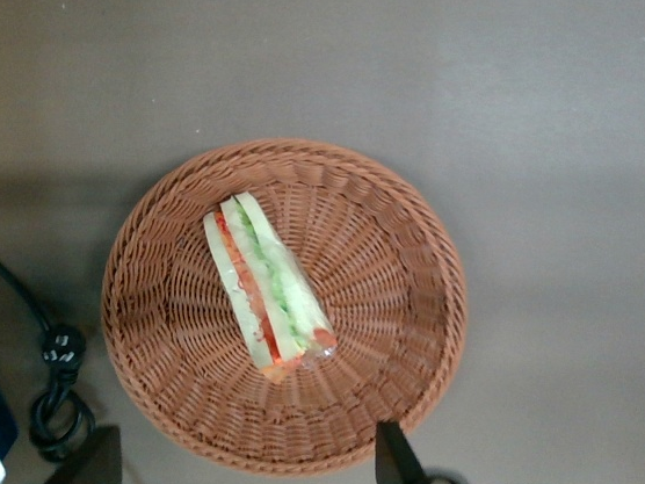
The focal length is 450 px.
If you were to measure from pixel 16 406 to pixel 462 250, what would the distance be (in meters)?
0.439

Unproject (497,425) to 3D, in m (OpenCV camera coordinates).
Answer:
(0.174, 0.183, 0.445)

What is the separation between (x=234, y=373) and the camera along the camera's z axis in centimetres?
40.5

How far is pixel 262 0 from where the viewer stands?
35.5 centimetres

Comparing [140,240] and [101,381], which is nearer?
[140,240]

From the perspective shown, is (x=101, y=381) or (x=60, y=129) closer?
(x=60, y=129)

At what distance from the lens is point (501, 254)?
0.408m

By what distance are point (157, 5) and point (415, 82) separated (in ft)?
0.702

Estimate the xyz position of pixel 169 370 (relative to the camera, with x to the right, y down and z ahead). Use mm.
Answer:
(-133, 112, 385)

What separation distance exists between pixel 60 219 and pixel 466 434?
43.1 centimetres

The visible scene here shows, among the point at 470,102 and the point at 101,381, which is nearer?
the point at 470,102

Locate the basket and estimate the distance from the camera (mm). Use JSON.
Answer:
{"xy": [169, 398], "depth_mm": 380}

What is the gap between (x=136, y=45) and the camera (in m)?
0.357

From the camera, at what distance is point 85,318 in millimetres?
400

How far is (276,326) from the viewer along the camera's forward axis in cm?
29.7

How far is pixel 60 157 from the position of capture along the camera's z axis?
37.2cm

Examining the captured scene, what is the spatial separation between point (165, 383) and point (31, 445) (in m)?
0.164

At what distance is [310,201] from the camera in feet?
1.246
